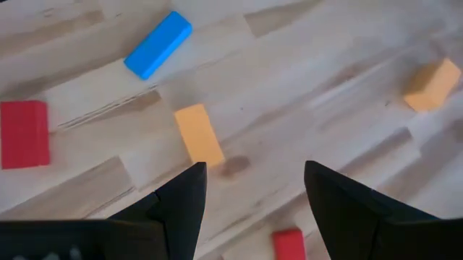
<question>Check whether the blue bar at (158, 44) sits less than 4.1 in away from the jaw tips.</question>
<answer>No.</answer>
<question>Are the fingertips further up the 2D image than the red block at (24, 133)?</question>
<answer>No.</answer>
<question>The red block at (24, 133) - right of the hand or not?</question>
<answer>No.</answer>
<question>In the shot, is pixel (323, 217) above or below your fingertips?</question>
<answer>Below.</answer>
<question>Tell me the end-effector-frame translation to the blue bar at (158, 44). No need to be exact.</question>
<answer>4 in left, then 2 in up, then 6 in forward.</answer>
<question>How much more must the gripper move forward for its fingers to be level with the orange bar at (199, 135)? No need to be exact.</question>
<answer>4 in.</answer>
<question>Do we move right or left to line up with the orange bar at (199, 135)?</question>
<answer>Left.</answer>
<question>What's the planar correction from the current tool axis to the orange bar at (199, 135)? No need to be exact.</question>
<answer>2 in left, then 1 in down.</answer>
